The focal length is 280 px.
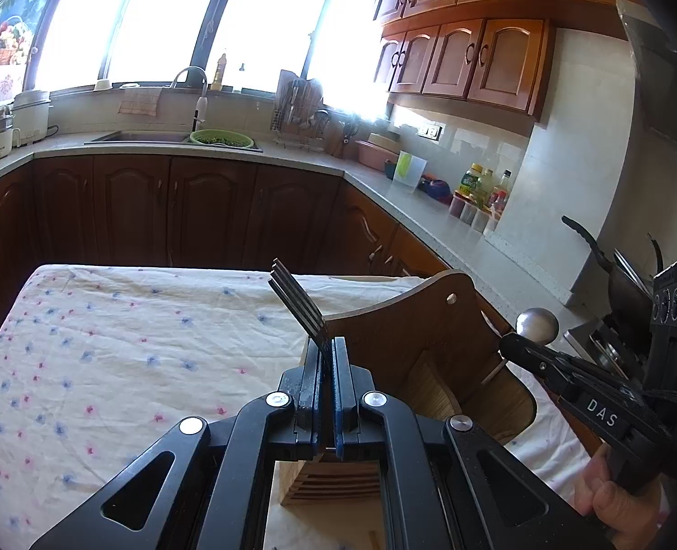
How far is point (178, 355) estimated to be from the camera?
0.796ft

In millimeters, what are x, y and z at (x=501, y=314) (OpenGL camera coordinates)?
(320, -77, -480)

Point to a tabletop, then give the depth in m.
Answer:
(109, 363), 0.198 m

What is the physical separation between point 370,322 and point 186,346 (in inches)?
8.41

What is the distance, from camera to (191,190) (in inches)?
37.69

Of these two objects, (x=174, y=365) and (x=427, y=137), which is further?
(x=427, y=137)

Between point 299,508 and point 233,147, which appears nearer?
point 299,508

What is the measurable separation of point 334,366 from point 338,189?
115.3 cm

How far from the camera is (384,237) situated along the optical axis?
0.867 m

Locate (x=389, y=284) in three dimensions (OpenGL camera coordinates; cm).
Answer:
(8.9, -1.6, -48.5)

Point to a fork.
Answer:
(298, 305)

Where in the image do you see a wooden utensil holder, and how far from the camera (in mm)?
[432,340], 159 mm

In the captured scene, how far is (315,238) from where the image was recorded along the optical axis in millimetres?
1281

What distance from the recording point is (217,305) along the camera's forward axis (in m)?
0.322

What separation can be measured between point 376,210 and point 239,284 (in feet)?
2.133

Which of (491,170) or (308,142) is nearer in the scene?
(491,170)

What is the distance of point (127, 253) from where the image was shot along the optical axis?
97.0cm

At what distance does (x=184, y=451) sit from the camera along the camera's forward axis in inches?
2.04

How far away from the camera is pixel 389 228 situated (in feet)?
2.778

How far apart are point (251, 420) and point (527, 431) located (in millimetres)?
390
